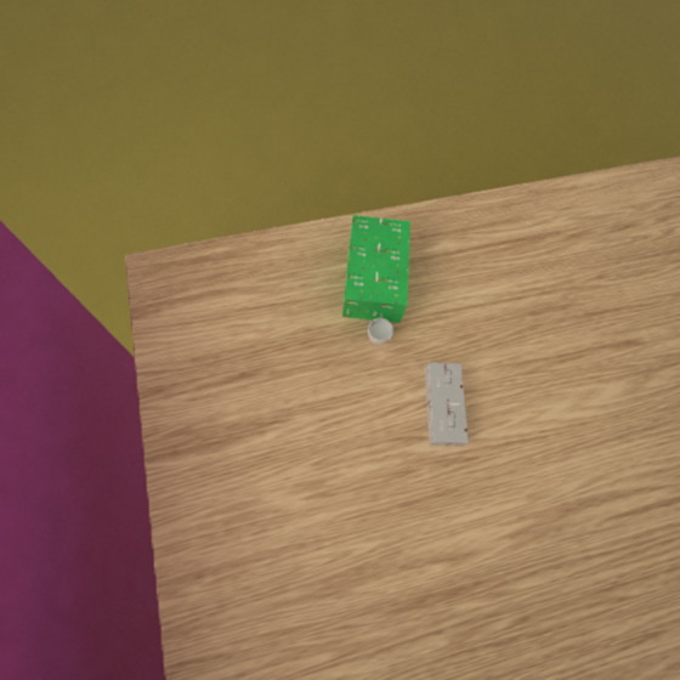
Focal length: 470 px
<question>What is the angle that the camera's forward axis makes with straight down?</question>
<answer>23 deg</answer>
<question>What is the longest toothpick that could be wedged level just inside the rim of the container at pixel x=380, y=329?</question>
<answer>4 cm</answer>
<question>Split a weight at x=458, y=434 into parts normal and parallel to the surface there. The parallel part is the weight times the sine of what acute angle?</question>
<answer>0 deg</answer>
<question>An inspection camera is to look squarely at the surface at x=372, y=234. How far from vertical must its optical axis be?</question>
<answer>0 deg</answer>
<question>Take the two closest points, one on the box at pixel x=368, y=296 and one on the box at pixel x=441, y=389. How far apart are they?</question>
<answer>8 cm</answer>
